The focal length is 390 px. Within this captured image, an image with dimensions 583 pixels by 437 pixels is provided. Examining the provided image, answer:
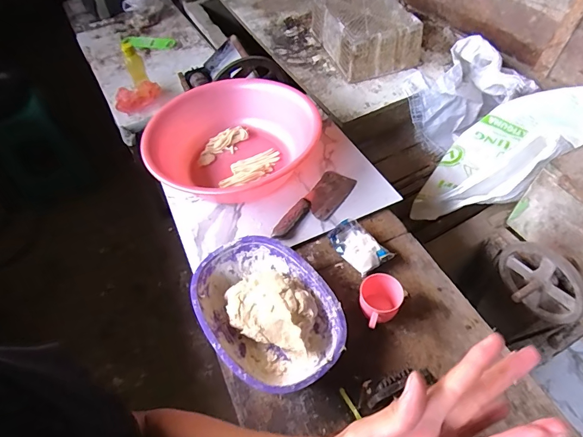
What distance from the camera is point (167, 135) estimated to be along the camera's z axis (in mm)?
1005

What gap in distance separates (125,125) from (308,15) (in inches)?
42.55

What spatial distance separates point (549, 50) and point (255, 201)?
4.607ft

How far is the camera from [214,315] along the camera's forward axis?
2.339 feet

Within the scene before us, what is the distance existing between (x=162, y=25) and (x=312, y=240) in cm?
171.1

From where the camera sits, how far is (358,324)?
708 millimetres

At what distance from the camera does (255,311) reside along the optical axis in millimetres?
688

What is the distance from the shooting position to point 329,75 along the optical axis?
1602mm

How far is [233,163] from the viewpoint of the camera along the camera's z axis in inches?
38.91

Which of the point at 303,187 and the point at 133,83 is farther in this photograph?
the point at 133,83

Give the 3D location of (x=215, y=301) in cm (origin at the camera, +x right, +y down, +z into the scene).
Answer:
(-14.6, 15.9, 74.1)

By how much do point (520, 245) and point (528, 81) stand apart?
927 millimetres

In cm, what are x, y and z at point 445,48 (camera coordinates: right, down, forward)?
(67.4, -74.6, 168.4)

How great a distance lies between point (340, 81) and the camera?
156.0 centimetres

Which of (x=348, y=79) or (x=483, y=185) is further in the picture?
(x=348, y=79)

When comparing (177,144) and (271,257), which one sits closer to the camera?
(271,257)

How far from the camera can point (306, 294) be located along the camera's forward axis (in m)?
0.70

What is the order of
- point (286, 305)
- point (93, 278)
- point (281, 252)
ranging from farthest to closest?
1. point (93, 278)
2. point (281, 252)
3. point (286, 305)

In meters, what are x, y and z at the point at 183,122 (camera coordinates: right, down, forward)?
(-0.286, -0.253, 1.016)

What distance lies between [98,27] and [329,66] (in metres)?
1.28

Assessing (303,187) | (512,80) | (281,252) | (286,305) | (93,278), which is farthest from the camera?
(93,278)

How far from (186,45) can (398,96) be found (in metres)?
1.07

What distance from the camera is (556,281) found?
0.88 metres
